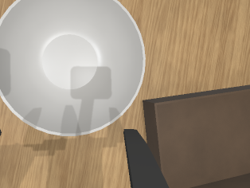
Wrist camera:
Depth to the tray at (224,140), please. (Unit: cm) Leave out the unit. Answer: 36.1
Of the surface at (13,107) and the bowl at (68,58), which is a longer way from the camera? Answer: bowl at (68,58)
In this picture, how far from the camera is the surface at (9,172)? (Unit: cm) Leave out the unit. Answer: 26.4
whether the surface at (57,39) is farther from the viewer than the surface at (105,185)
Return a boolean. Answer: false
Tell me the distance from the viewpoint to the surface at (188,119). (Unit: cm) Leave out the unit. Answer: 33.8
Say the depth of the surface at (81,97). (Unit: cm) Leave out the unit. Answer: 28.0
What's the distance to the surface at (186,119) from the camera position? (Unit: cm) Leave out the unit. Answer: 33.7
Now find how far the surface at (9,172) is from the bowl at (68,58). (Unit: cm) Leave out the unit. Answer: 16.3
